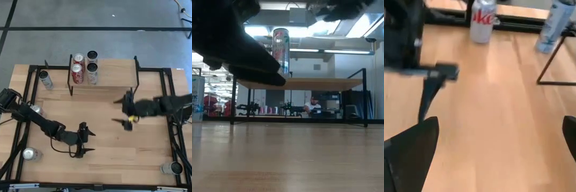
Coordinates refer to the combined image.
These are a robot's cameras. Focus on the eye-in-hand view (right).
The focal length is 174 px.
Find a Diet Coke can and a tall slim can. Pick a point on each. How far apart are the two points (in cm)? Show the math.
Diet Coke can: at (482, 21), depth ~ 47.1 cm
Tall slim can: at (552, 24), depth ~ 48.1 cm
Difference in the image plane ~ 19.5 cm
Depth difference = 48.1 - 47.1 = 1.0 cm
Total distance = sqrt(difference in the image plane**2 + depth difference**2) = sqrt(19.5**2 + 1.0**2) = 19.5 cm
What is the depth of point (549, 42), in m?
0.522
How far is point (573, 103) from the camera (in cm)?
44.1
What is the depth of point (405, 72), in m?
0.259
